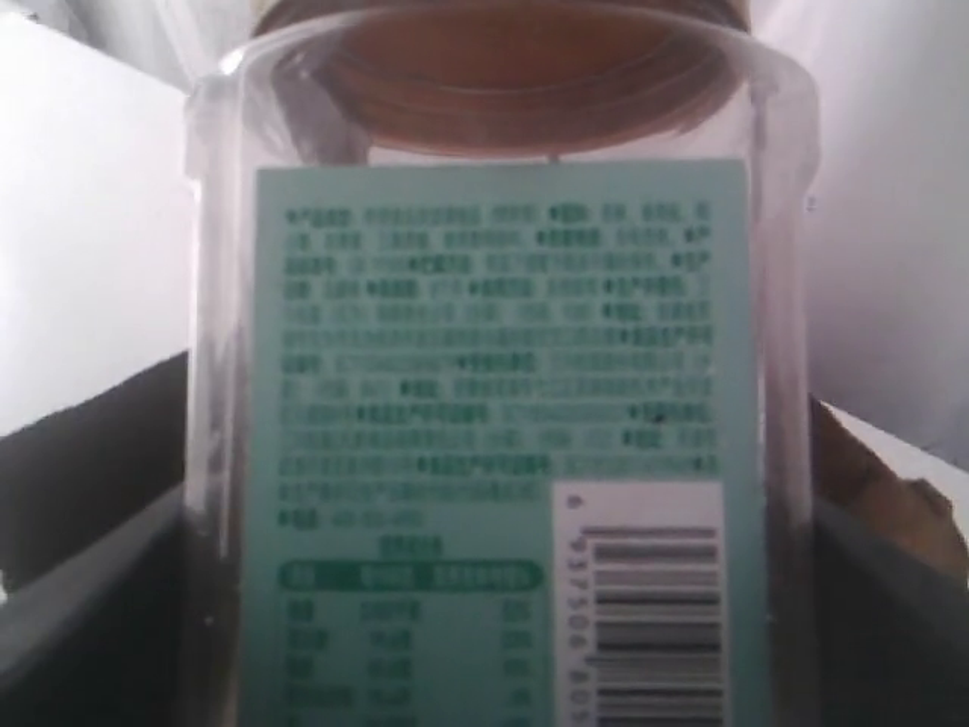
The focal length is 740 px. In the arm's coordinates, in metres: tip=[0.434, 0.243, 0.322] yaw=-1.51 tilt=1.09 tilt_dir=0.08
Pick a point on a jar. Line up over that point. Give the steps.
Jar: at (500, 303)
Where the gripper would land: (479, 529)
Error right in the image ~ 0.003 m
Error up in the image ~ -0.006 m (as if seen from straight overhead; perspective puts the point's pixel above the landing spot)
Image right, in the arm's axes = (cos(yaw), sin(yaw)) = (cos(-1.51), sin(-1.51)) = (0.061, -0.998)
Image up, in the arm's axes = (-sin(yaw), cos(yaw)) = (0.998, 0.061)
Move = error right * image right + error up * image up = 0.003 * (0.061, -0.998) + (-0.006) * (0.998, 0.061) = (-0.006, -0.003) m
Goal = tip + move = (0.434, 0.243) + (-0.006, -0.003) = (0.428, 0.240) m
Length of the move = sqrt((-0.006)**2 + (-0.003)**2) = 0.007 m
Lined up to begin with (within 0.02 m)? 0.007 < 0.02, so yes
